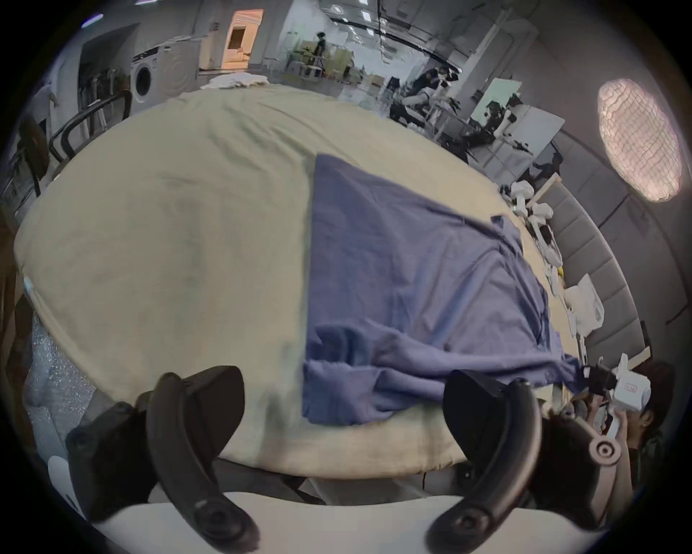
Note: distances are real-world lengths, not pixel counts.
Distance between pixel (295, 232) and pixel (179, 249) please
Around 12cm.
farther from camera: pixel (290, 323) or pixel (295, 232)?
Pixel (295, 232) lies farther out.
If you measured straight from pixel (208, 277) to pixel (443, 302) with a ruler, what would you get?
Looks like 25cm.
Measured from the camera, is pixel (388, 255) farther than pixel (179, 249)? (Y/N)
Y
Which is farther away in this picture, pixel (208, 277) or pixel (443, 302)?
The more distant is pixel (443, 302).
distance from camera to pixel (492, 220)?
It's 49cm away.
How far is pixel (290, 323) to pixel (492, 220)?
Approximately 61cm.
